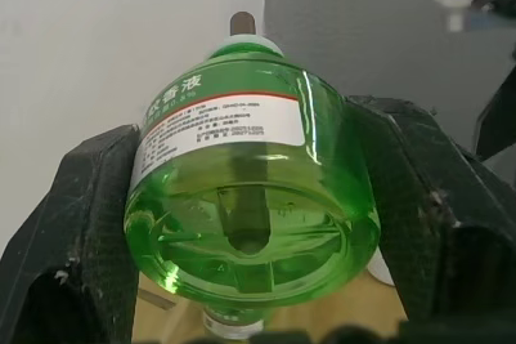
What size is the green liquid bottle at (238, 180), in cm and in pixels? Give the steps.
Physical size ≈ 4.8 cm
Opposite edges: (167, 88), (325, 293)
Size in pixels = √((325 − 167)² + (293 − 88)²) = 259 px
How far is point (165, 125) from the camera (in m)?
0.088
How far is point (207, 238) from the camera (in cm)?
8.7
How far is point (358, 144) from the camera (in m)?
0.089
